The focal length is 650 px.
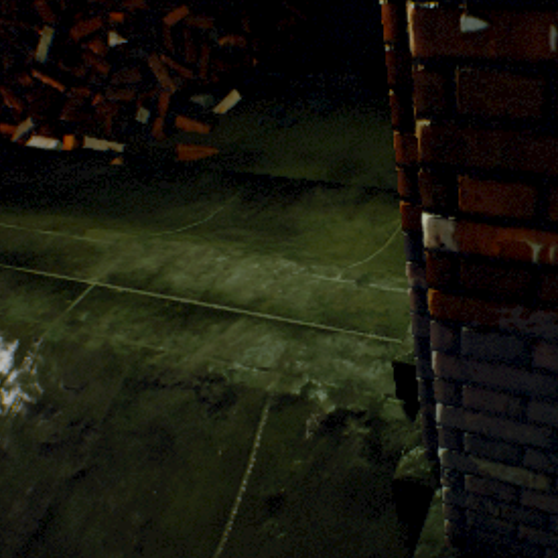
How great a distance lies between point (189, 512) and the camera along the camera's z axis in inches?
107

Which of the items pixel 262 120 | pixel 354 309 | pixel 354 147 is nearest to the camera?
pixel 354 309

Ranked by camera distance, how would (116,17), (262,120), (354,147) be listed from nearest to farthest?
(354,147)
(262,120)
(116,17)

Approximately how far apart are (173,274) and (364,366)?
1.25m

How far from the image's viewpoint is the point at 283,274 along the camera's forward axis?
336 centimetres

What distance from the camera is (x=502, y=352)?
1.32m

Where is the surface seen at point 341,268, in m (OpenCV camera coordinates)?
(0.34, -0.04, 3.30)

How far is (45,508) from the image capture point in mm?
2945

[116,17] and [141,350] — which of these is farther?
[116,17]

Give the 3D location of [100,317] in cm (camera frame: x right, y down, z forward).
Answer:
(-85, 20, 340)

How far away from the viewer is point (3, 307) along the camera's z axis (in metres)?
3.62

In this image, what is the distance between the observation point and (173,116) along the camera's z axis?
240 inches

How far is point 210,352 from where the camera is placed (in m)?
3.04

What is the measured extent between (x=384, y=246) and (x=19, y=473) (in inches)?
85.9

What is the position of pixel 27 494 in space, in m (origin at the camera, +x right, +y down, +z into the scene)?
(-1.07, 0.95, 3.02)

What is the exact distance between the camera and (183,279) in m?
3.50

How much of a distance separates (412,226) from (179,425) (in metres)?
1.70

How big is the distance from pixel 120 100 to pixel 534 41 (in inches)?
234

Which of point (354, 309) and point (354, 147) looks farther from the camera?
point (354, 147)

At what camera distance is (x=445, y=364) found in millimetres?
1426

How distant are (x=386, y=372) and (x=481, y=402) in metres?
1.26

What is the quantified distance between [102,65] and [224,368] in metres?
4.42
